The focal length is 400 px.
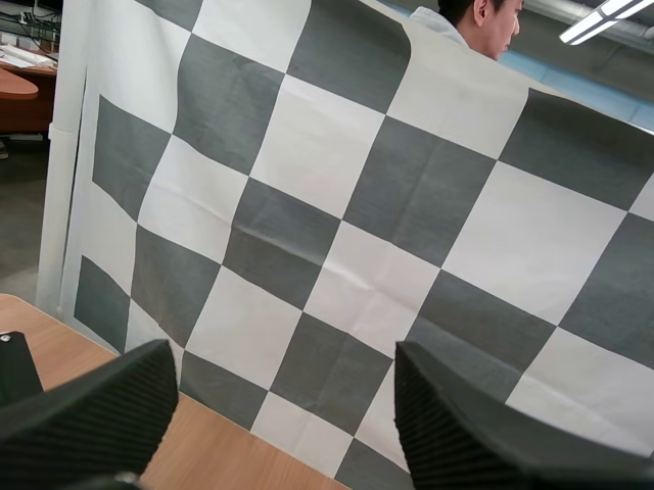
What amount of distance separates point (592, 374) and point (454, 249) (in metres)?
0.228

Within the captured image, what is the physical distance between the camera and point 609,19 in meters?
3.704

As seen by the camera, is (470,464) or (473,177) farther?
(473,177)

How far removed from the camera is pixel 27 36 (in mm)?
2651

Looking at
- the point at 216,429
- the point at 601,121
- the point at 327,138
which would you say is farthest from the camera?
the point at 216,429

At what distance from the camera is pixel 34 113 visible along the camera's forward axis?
7.941 feet

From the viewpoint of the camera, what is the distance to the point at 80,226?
752mm

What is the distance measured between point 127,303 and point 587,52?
4.863m

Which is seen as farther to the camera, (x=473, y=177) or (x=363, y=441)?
(x=363, y=441)

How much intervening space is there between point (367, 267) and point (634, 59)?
188.03 inches

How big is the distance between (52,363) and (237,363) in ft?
0.978

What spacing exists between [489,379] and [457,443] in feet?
1.723

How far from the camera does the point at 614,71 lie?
391.5cm

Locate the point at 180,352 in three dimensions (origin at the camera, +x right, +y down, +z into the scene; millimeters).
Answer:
(-256, 178, 677)

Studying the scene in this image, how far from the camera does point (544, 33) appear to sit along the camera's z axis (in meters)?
4.022

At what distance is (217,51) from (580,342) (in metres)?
0.633

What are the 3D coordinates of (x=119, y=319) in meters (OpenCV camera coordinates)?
(-0.405, 0.135, 0.759)

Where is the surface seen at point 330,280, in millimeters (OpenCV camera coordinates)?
(2, 47, 599)

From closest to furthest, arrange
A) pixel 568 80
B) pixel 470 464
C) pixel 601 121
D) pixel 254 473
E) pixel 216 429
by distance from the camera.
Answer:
pixel 470 464 → pixel 601 121 → pixel 254 473 → pixel 216 429 → pixel 568 80

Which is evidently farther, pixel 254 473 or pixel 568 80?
pixel 568 80

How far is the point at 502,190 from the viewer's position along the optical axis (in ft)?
1.639

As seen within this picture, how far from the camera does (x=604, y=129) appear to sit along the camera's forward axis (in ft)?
1.482

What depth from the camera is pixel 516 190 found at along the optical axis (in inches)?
19.45
